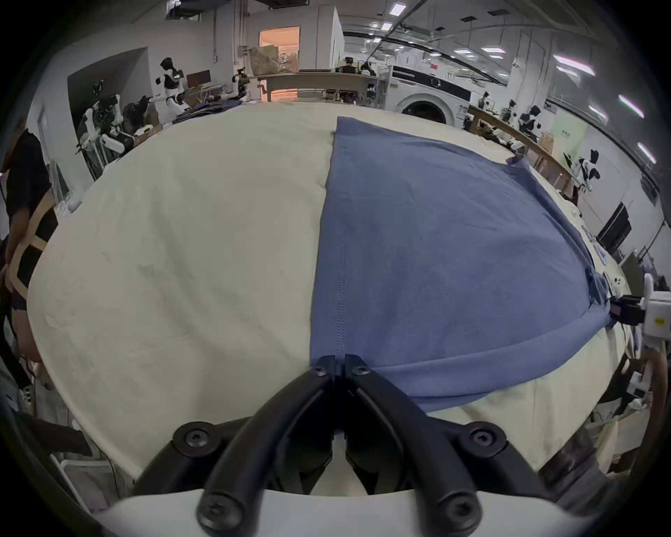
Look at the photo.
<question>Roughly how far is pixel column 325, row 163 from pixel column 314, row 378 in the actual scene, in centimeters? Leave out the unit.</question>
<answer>23.8</answer>
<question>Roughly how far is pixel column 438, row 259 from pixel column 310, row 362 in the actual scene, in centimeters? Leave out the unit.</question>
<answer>12.8</answer>
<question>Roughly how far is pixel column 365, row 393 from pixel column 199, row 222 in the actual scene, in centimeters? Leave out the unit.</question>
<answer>19.4</answer>
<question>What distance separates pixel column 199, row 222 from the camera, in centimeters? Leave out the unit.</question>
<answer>15.7</answer>
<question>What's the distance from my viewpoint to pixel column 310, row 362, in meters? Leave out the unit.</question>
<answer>0.108</answer>
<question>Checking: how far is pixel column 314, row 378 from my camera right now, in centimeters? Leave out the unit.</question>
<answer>10.3</answer>
